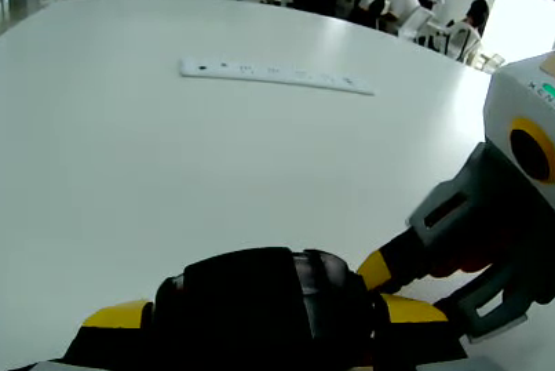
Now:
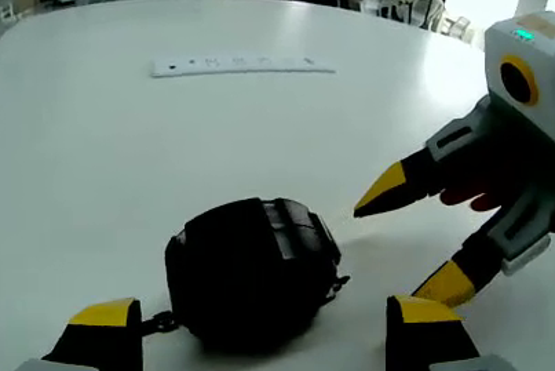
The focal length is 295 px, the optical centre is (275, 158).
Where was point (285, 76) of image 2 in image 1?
[319, 93]
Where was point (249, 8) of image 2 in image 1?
[289, 19]
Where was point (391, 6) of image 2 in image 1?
[429, 36]
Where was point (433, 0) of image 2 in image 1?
[470, 35]
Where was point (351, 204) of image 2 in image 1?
[376, 240]
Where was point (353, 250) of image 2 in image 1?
hidden
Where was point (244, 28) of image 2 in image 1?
[281, 39]
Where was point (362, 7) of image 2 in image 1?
[400, 34]
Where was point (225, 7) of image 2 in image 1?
[264, 15]
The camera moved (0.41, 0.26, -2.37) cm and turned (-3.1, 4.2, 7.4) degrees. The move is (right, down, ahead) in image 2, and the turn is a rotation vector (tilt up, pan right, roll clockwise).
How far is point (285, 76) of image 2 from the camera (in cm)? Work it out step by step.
In image 1: (319, 93)
Lens distortion: small
Corrected for the turn = (319, 93) rotated by (3.1, -4.2, -7.4) degrees = (288, 73)
Shift in x = 288 - 285 = 3 px, too small to triangulate
Depth ≈ 42.8 cm
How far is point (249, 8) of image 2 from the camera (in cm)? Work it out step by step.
In image 1: (289, 19)
Lens distortion: too large to triangulate
Depth ≈ 74.5 cm
